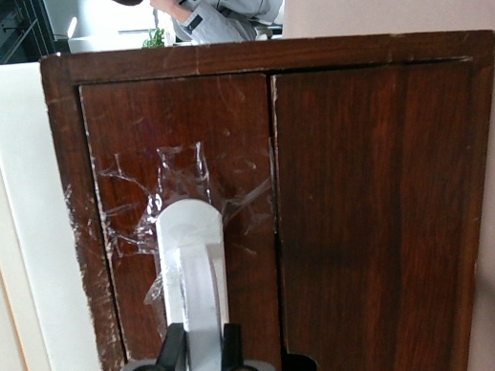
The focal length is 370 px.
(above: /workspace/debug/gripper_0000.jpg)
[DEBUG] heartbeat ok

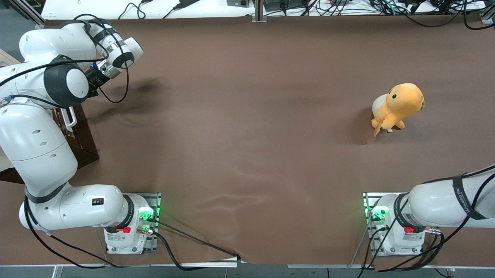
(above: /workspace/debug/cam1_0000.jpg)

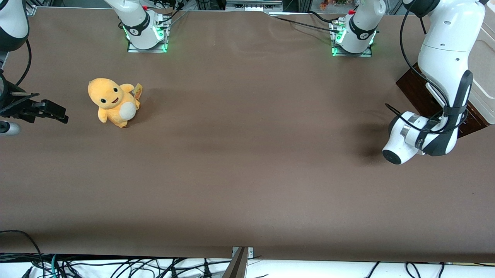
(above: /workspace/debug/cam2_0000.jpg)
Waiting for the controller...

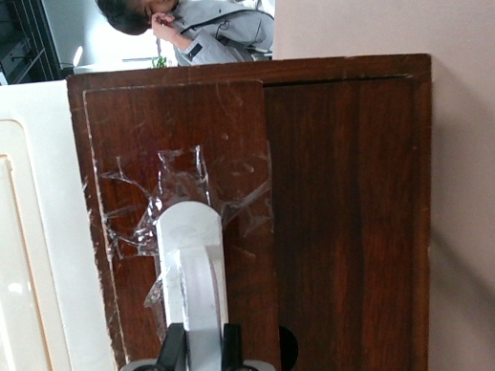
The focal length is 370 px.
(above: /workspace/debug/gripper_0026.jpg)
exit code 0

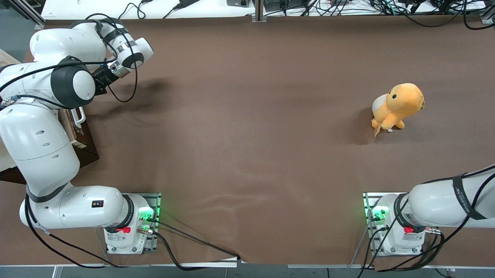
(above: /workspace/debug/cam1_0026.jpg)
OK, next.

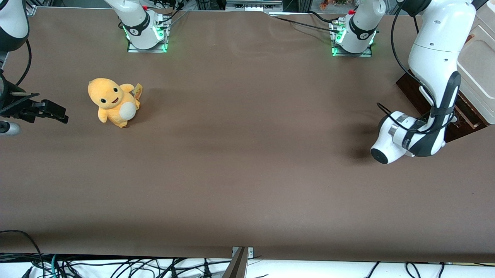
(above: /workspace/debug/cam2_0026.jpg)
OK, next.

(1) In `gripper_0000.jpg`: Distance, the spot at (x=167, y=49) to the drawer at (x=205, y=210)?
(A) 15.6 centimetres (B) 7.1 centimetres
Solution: (B)
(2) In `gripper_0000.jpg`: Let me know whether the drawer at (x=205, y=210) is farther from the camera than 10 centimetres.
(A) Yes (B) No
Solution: (A)
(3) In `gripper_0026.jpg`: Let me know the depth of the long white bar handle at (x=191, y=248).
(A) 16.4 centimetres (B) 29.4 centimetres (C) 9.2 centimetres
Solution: (A)
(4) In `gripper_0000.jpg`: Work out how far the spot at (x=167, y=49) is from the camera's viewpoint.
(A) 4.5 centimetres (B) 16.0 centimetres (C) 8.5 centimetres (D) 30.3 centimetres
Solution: (B)
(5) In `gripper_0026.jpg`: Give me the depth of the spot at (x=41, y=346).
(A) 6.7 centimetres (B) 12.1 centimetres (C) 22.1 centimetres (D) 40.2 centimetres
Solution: (C)
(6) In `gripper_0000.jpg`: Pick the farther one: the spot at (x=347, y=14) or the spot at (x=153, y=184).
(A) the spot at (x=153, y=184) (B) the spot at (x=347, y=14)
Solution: (B)
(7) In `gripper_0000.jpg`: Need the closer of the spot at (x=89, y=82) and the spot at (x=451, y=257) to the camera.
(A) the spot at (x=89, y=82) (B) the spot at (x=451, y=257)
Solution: (A)
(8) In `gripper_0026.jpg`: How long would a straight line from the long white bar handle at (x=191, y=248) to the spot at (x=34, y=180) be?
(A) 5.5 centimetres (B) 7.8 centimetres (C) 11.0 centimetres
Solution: (C)
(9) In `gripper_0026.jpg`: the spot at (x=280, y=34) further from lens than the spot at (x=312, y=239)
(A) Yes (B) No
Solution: (A)
